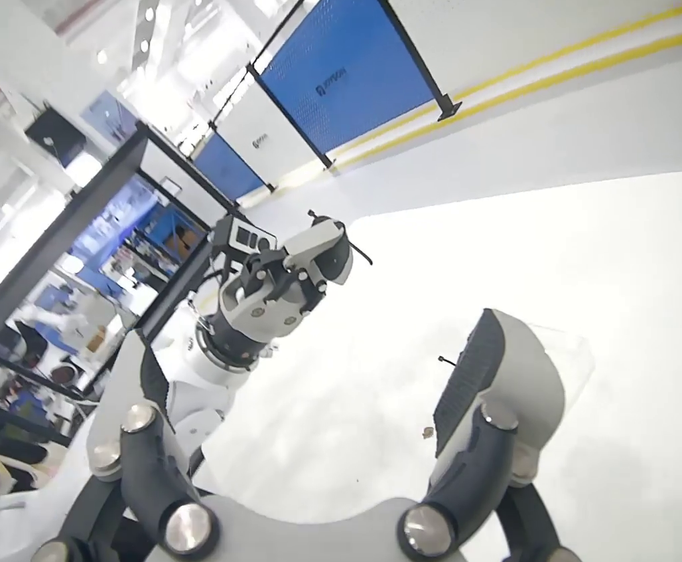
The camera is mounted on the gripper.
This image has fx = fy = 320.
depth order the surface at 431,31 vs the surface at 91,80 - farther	surface at 91,80
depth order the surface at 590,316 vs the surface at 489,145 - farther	surface at 489,145
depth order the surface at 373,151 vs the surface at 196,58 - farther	surface at 196,58
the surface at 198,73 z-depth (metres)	4.5
